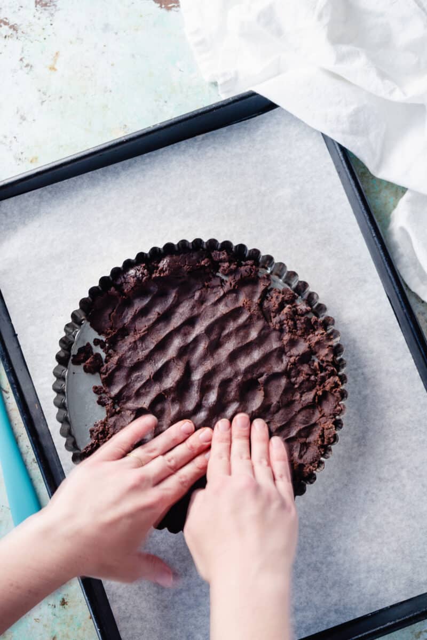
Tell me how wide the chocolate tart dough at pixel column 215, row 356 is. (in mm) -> 226 millimetres
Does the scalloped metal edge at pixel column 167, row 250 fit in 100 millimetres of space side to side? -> no
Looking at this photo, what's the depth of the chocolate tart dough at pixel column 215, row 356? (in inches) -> 28.0 inches
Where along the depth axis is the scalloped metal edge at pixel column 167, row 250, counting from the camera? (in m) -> 0.730 metres
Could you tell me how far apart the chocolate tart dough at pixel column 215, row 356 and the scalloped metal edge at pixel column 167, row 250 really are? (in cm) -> 10.1 centimetres
